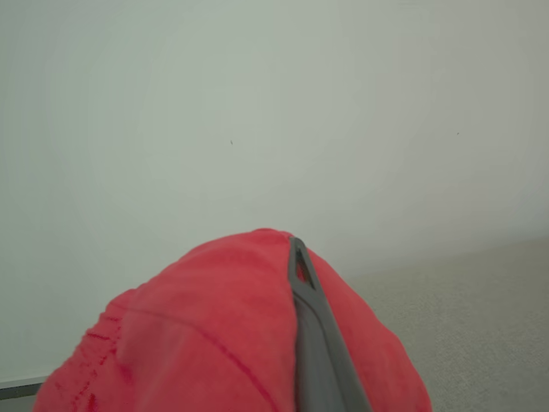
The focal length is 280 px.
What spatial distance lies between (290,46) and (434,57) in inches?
12.57

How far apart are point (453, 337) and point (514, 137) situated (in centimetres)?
62.4

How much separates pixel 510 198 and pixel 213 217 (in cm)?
77.3

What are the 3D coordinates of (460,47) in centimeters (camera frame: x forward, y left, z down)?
(60.8, -40.9, -35.1)

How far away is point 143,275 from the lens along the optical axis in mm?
689

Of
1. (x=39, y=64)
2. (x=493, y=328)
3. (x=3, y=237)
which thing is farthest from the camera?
(x=3, y=237)

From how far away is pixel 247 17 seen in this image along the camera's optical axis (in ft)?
1.894

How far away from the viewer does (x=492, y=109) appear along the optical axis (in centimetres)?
64.4

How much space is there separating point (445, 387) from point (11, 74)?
0.881m

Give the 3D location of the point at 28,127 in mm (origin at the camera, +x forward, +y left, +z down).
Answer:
(597, 512, -164)

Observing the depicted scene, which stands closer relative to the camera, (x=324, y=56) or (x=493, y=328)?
(x=493, y=328)

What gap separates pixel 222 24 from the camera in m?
0.578

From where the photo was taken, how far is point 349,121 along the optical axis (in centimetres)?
63.5

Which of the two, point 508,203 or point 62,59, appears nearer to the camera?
point 62,59

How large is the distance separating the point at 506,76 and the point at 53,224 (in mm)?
1098

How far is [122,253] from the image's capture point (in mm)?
674

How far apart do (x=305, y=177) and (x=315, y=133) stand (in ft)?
0.332

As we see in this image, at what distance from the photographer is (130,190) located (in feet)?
2.104

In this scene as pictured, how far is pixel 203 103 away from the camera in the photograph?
0.610 meters

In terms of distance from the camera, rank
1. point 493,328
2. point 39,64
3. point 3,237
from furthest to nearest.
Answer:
point 3,237
point 39,64
point 493,328

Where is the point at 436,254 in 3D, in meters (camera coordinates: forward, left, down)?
(0.728, -0.438, 0.130)

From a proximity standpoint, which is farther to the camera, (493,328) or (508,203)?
(508,203)

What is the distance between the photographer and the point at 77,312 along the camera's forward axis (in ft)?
2.296
